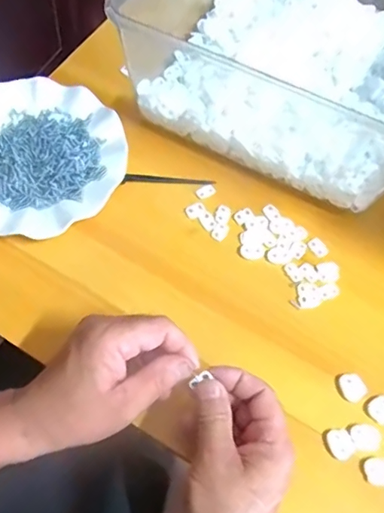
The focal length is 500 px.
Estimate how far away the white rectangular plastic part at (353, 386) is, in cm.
42.2
